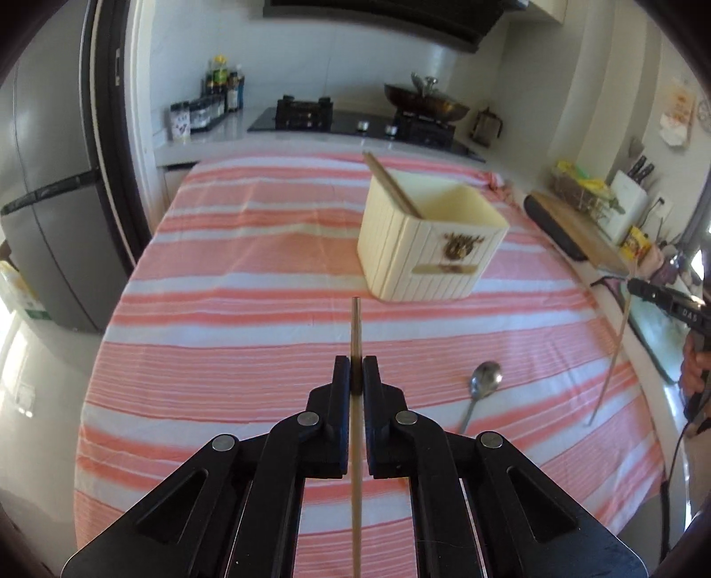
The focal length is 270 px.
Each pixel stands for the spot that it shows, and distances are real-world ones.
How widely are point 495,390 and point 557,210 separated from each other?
587 millimetres

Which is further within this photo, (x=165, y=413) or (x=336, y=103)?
(x=336, y=103)

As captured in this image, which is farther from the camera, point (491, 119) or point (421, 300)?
point (491, 119)

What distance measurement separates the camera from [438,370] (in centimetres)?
28.6

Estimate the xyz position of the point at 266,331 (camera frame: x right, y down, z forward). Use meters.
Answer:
(-0.094, 0.040, 0.285)

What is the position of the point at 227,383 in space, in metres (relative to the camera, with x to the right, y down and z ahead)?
(-0.122, 0.086, 0.237)

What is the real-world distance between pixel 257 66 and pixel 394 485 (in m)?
1.311

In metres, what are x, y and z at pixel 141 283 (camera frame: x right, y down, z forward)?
(-0.292, -0.015, 0.298)

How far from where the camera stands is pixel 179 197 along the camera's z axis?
45.4 centimetres

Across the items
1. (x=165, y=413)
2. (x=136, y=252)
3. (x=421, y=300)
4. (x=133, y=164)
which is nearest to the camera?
(x=165, y=413)

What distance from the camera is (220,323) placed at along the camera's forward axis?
0.916ft

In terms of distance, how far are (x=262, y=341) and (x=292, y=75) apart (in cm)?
111.8

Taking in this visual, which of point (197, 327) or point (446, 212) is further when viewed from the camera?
point (446, 212)

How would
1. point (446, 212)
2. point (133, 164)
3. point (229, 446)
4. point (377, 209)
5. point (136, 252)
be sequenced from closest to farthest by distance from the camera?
point (229, 446)
point (377, 209)
point (446, 212)
point (133, 164)
point (136, 252)

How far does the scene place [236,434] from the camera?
20.6cm

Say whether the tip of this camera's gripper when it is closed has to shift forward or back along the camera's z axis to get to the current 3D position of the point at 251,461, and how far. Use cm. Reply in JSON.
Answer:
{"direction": "back", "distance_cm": 6.8}

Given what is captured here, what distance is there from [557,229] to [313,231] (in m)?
0.585

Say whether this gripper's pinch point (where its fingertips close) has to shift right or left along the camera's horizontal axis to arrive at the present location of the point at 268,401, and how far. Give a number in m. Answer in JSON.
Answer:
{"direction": "left", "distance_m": 0.079}

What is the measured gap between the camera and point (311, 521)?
165mm

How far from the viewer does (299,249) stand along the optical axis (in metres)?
0.381

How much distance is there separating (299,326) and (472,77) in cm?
134.6

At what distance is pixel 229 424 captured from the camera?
0.689ft

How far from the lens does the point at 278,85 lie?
86.8 centimetres

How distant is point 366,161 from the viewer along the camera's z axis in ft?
1.035

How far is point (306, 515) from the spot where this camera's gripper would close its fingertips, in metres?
0.155

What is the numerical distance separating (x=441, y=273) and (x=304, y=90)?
3.480ft

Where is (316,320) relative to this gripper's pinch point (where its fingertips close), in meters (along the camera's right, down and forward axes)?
(-0.041, -0.005, 0.175)
